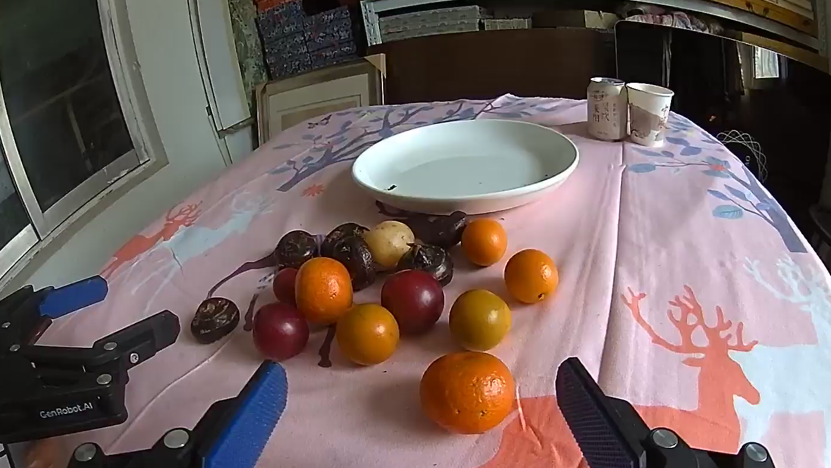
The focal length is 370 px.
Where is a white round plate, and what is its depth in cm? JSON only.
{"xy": [474, 167], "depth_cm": 42.6}
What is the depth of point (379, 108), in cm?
77.2
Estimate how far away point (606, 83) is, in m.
0.438
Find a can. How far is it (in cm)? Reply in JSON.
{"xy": [607, 97], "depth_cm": 43.9}
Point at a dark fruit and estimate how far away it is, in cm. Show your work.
Pixel: (412, 296)
Opposite edges: (395, 273), (432, 326)
Apparent size = √((432 - 395)² + (326 - 273)²) = 65 px
Physical size ≈ 4.1 cm
Distance = focal length · physical size / apparent size = 370 · 4.1 / 65 = 23.3 cm
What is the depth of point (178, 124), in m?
1.172
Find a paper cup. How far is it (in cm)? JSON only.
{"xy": [650, 103], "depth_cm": 39.9}
